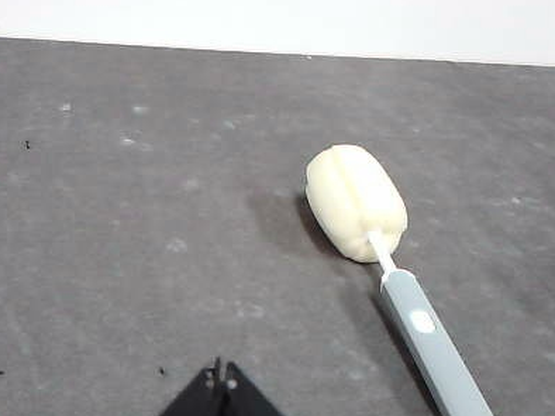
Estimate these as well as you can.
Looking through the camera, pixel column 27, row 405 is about 10.2 inches away.
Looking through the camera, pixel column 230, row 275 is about 14.6 inches away.
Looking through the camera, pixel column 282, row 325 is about 13.2 inches away.
